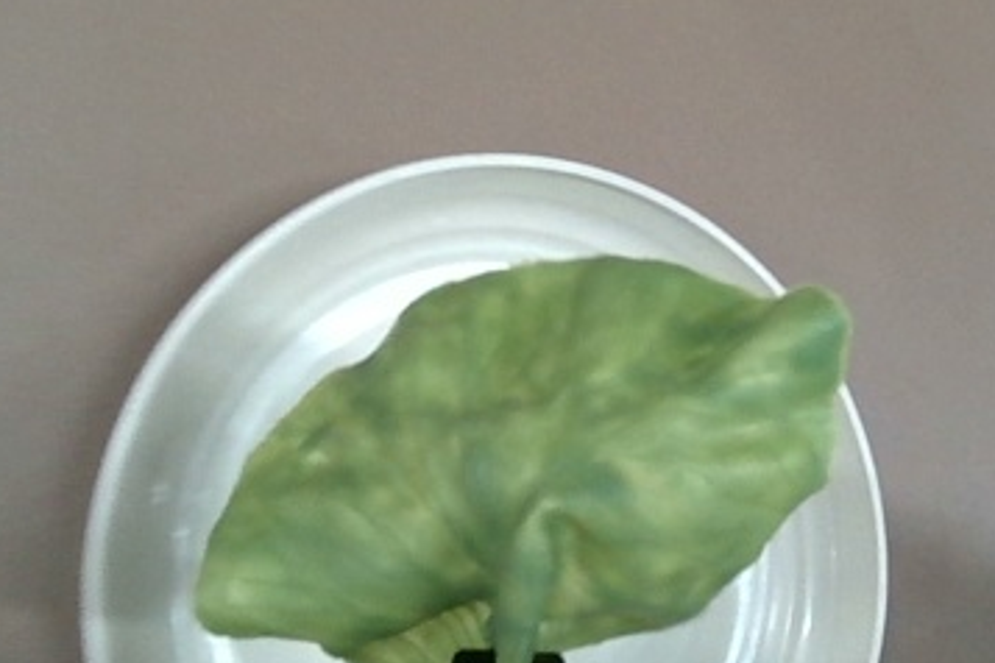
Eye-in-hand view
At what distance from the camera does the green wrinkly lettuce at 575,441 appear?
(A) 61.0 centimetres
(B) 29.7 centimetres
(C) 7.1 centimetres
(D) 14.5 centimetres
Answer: D
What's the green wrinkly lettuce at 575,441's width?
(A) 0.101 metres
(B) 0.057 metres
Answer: B
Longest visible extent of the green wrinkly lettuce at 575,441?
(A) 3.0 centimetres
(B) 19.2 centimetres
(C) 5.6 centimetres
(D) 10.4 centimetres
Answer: D
